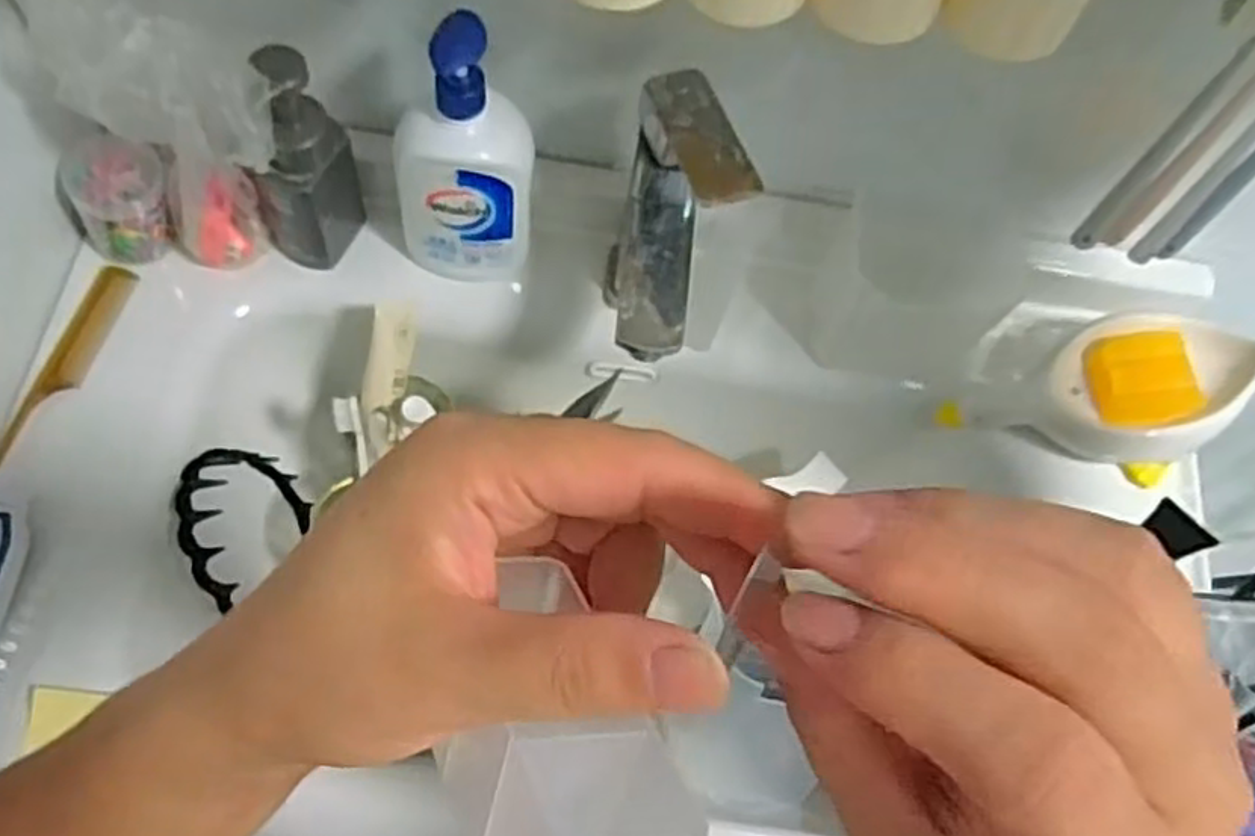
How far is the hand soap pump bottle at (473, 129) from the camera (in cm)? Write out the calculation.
Endpoints: (463, 9), (463, 280)
True size ≈ 17.2 cm
Apparent size = 280 - 9 = 271 px
Focal length ≈ 950 px
Depth = focal length * true size / apparent size = 950 * 17.2 / 271 = 60.3 cm
